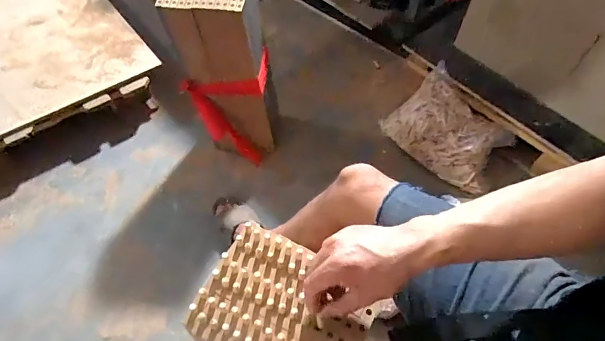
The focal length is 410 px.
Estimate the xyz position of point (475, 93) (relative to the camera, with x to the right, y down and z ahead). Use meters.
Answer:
(0.518, -0.230, 1.233)

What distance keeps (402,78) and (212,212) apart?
2.819ft

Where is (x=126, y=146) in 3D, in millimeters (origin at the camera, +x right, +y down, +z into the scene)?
(-558, -77, 1306)

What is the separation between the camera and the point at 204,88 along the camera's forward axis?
3.405 feet

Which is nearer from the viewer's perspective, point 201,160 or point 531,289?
point 531,289

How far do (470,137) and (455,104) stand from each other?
0.345 feet

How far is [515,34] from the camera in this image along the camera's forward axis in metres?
1.131

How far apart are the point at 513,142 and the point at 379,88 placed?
0.509 m

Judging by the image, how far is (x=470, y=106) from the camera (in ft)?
3.977

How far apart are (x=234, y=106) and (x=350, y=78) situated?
1.783 ft

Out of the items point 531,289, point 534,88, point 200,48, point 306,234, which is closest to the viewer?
point 531,289

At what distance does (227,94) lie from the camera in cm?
106.1

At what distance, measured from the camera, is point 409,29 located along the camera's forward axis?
4.963 feet

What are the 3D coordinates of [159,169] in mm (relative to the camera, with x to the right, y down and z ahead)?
(-430, -3, 1244)

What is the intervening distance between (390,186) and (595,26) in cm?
73.0

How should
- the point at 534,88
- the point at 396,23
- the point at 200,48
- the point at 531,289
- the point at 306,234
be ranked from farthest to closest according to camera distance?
the point at 396,23
the point at 534,88
the point at 200,48
the point at 306,234
the point at 531,289

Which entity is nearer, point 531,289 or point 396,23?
point 531,289

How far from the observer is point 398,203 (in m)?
0.628

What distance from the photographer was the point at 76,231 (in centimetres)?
98.3

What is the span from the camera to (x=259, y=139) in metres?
1.150

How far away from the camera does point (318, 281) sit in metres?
0.434

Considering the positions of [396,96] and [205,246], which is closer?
[205,246]

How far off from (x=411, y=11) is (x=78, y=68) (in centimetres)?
110.8
